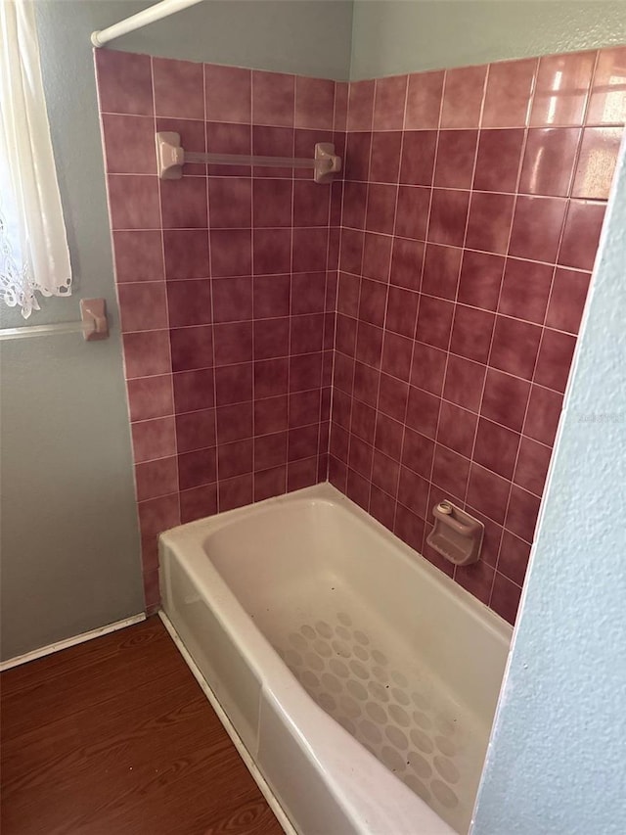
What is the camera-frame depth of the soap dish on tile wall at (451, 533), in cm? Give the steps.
Edge pixels: (432, 512), (482, 544)
True size across the line of sight ≈ 18.2 cm
Size in the image = √((482 - 432)² + (544 - 512)²) = 59 px
Focal length ≈ 580 px
Distance = focal length · true size / size in the image = 580 · 18.2 / 59 = 178.9 cm
